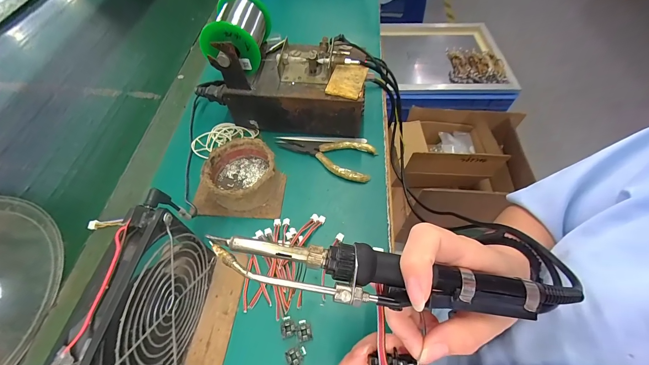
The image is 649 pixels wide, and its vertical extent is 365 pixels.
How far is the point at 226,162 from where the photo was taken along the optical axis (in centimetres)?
37.1

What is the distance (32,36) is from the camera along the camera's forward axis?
63.1cm

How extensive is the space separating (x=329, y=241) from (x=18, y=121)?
0.508m

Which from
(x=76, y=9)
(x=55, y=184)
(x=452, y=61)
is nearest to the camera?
(x=55, y=184)

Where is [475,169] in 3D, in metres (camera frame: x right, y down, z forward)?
(0.457, -0.039, 0.852)

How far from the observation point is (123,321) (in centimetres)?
17.6

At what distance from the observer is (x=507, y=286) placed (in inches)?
6.30

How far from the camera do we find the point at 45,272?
284 millimetres

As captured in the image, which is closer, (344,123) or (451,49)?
(344,123)

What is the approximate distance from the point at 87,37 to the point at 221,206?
64.7 cm

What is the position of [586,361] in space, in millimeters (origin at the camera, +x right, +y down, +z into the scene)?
(183, 125, 196)

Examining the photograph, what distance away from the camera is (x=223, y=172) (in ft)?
1.206

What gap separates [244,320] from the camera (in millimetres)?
274

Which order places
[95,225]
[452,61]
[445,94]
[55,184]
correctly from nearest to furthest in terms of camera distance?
[95,225], [55,184], [445,94], [452,61]

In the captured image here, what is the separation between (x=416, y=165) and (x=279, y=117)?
21.96 inches

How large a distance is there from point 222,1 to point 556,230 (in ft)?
1.511

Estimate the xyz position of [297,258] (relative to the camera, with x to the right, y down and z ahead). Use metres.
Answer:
(-0.015, 0.041, 0.153)

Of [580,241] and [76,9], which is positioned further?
[76,9]

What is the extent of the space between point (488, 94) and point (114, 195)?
1.158m

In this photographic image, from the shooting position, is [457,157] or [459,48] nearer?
[457,157]

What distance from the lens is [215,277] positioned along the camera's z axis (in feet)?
0.980

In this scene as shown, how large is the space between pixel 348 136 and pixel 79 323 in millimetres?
329

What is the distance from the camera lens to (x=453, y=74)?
42.14 inches
